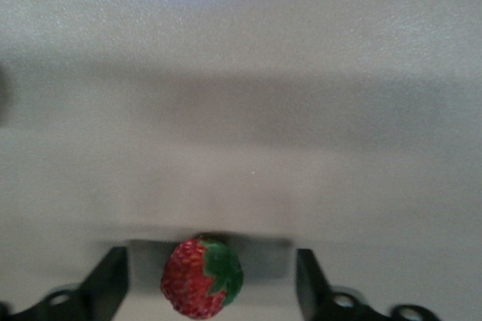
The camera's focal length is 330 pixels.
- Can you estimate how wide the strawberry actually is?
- 33 millimeters
